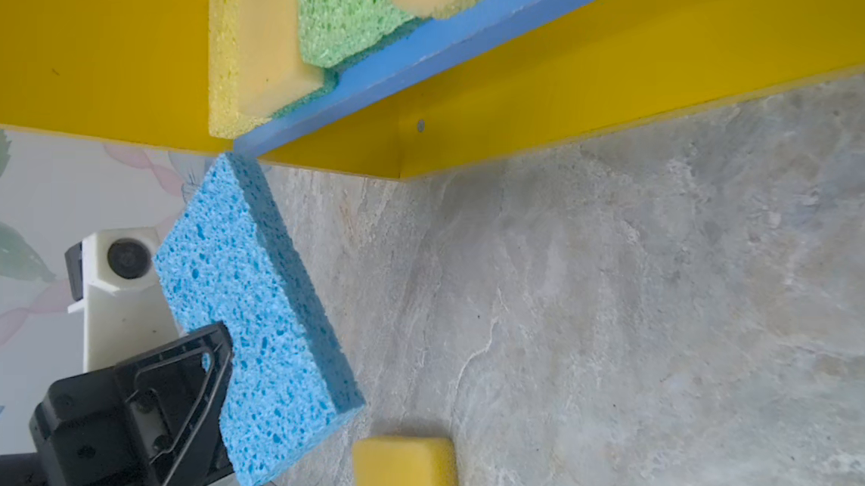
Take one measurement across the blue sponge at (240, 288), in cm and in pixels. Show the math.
True size ~ 12.0 cm
Endpoints: (200, 186), (305, 452)
Size in pixels = sqrt((305 - 200)**2 + (452 - 186)**2) = 286 px
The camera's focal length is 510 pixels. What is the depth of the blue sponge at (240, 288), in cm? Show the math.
Distance from the camera = focal length * true size / size in pixels = 510 * 12.0 / 286 = 21.4 cm
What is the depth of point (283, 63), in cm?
22.3
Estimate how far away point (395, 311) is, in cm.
44.8
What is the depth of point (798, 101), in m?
0.229
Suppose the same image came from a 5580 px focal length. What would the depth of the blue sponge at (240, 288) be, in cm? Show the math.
Distance from the camera = focal length * true size / size in pixels = 5580 * 12.0 / 286 = 234.1 cm
